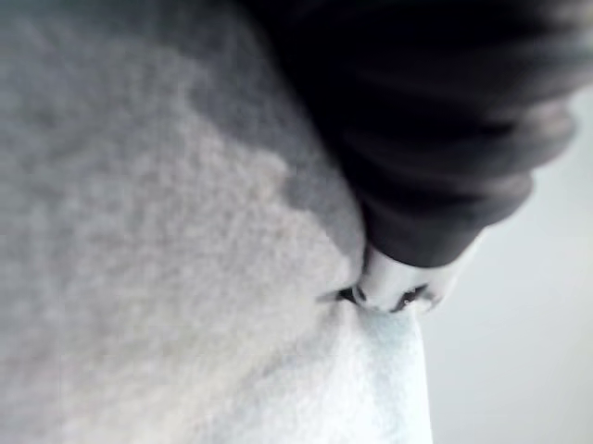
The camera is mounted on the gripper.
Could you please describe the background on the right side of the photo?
It is a plain, pale grey area with no clear detail.

Depth comparison between the surface at column 8, row 275 and the surface at column 226, row 365: which is farther? Tell me briefly.
The surface at column 226, row 365 is farther.

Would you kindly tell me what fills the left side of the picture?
Grey woven fabric

how far is the surface at column 296, row 371 from the grey cloth at column 140, row 232 in real life
Tell me briefly.
About 6.2 centimeters apart.

Depth to the grey cloth at column 140, row 232, please. Tell me briefly.
About 5.2 centimeters from the camera.

Depth comparison between the surface at column 269, row 192 and the surface at column 45, row 217: which is farther? Tell me briefly.
That would be the surface at column 269, row 192.

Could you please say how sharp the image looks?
Rather blurry and soft

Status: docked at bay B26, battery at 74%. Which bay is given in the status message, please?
Bay B26

